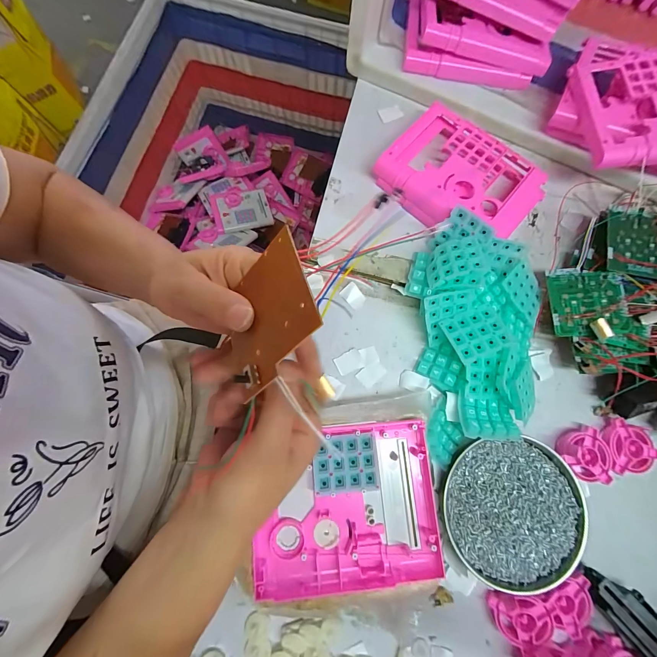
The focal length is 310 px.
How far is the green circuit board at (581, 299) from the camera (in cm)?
32.6
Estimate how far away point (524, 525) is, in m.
0.296
